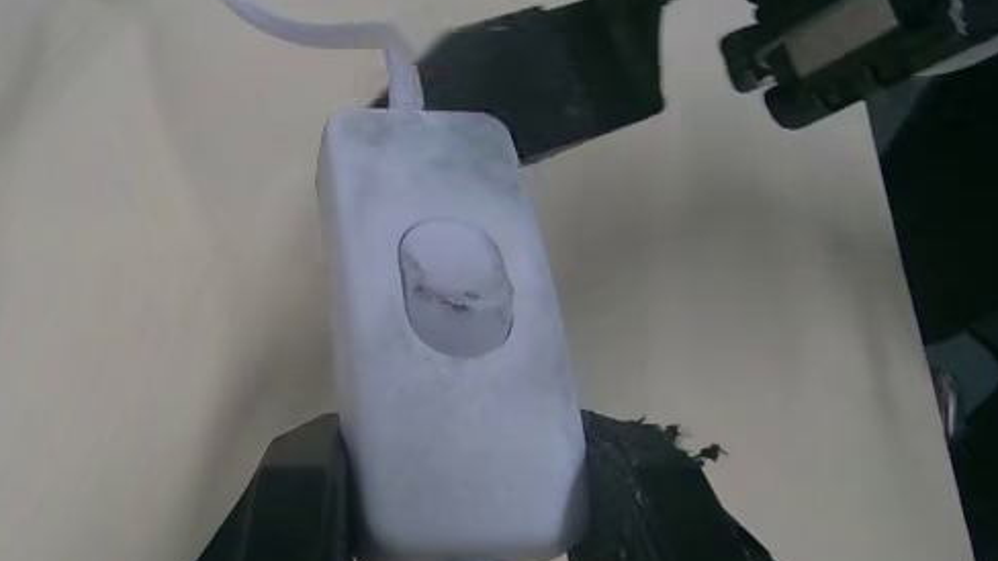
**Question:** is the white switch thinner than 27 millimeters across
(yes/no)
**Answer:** yes

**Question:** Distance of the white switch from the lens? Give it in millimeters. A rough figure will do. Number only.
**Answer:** 87

